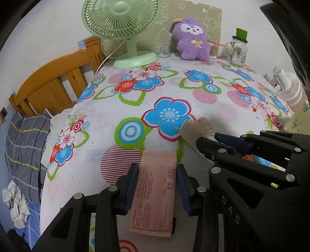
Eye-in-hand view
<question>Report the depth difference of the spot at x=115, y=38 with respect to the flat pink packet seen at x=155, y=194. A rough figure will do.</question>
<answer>Around 14 centimetres</answer>
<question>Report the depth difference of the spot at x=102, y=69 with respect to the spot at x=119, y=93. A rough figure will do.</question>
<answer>Around 12 centimetres</answer>
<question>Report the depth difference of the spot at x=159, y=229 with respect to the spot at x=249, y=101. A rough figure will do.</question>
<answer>Around -13 centimetres</answer>
